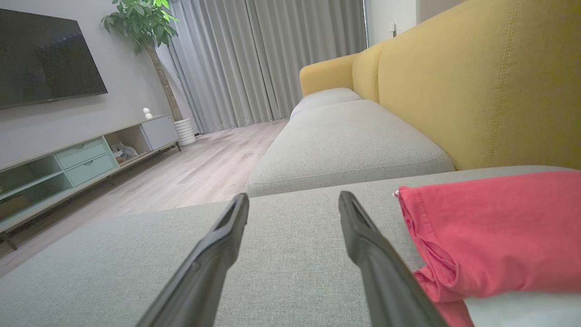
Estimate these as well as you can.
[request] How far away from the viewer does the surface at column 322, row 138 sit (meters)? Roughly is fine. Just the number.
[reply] 0.73
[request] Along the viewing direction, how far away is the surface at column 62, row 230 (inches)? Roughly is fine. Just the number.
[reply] 57
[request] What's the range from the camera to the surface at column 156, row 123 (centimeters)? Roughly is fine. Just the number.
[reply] 259
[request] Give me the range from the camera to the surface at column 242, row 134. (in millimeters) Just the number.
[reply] 3126
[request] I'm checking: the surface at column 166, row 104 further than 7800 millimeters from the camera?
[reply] nope
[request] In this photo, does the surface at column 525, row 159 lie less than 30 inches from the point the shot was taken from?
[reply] yep
